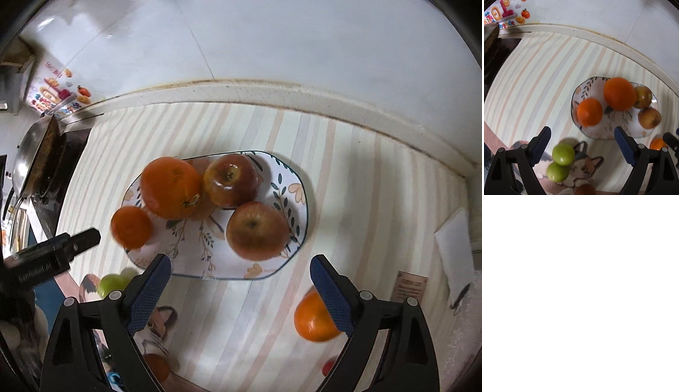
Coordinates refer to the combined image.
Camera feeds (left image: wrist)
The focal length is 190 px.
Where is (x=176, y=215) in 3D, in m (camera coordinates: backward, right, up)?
(-0.207, -0.072, -0.012)

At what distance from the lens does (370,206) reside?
20.6 centimetres

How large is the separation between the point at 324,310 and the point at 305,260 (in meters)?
0.072

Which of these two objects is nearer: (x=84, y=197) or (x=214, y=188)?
(x=214, y=188)

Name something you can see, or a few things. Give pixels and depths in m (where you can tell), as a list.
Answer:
- smaller orange (131, 226): 0.218 m
- small card (410, 287)
- raised ledge (271, 91): 0.248 m
- flower-patterned plate (193, 251): 0.238 m

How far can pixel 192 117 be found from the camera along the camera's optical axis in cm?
31.3

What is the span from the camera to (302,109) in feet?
0.858

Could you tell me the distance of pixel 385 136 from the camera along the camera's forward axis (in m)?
0.222

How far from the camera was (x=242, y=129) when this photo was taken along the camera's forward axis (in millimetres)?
279

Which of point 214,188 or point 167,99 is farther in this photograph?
point 167,99

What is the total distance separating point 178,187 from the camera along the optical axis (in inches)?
7.57

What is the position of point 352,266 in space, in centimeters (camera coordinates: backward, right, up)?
(-19.4, 14.2, -7.7)

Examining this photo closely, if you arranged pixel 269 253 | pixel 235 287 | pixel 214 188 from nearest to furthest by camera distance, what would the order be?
pixel 269 253
pixel 214 188
pixel 235 287

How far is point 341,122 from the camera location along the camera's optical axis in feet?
0.799

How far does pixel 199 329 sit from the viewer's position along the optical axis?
0.215 m

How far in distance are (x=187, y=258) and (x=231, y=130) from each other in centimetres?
20.5

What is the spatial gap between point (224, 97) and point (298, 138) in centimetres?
15.2

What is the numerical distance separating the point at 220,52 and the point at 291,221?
25.9 centimetres
